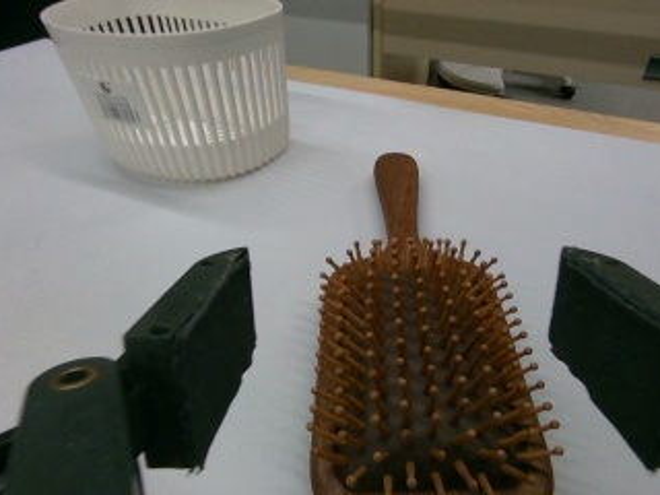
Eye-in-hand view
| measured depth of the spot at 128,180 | 334 mm |
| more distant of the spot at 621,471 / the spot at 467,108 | The spot at 467,108 |
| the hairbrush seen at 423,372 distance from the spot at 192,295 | 88 mm |
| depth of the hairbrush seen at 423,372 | 141 mm |
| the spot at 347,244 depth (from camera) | 264 mm |
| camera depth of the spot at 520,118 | 435 mm |
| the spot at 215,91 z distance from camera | 284 mm |
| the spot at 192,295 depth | 78 mm |
